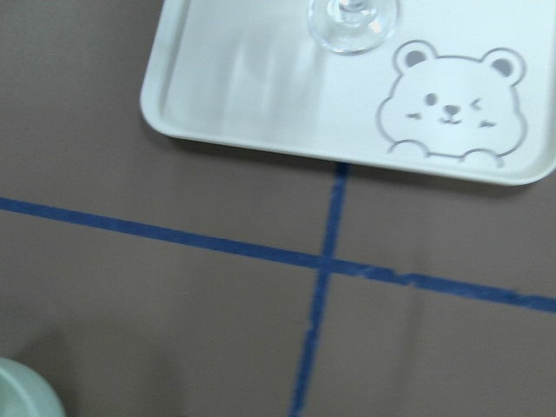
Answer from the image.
Tell me if the spot at 297,286 is nearer to the camera than 50 cm. (Y/N) Y.
Camera distance of the spot at 319,172? 30.1 cm or so.
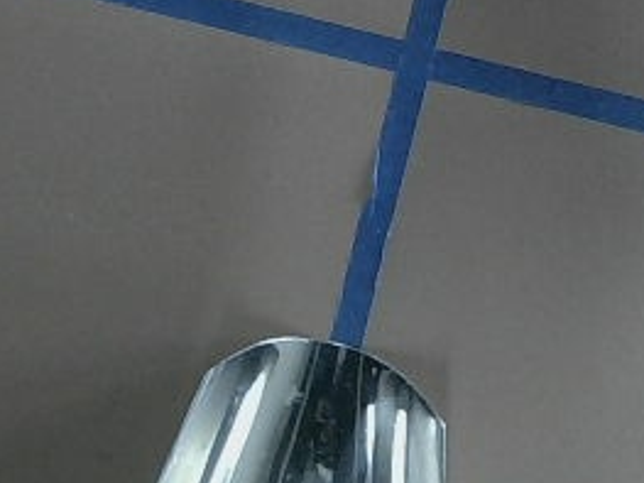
Tell me if the spot at 121,266 is nearer to the camera than 60 cm. (Y/N) Y.
Camera distance of the spot at 246,234? 34.0 cm or so.
